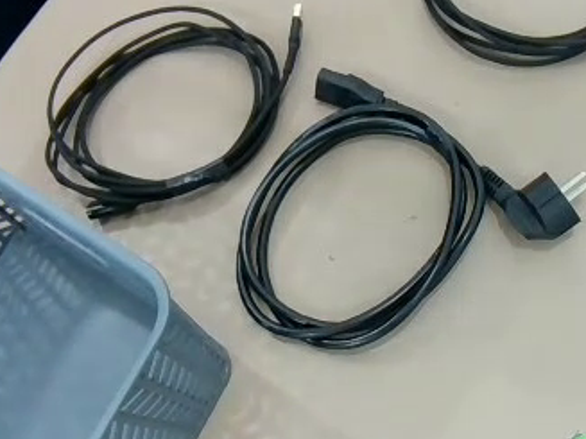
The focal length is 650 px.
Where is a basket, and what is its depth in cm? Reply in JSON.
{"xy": [17, 384], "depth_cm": 38.3}
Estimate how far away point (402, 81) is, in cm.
43.2
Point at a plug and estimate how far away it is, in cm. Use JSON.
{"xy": [542, 214], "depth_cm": 36.9}
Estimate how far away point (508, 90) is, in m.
0.425
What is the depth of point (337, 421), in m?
0.367
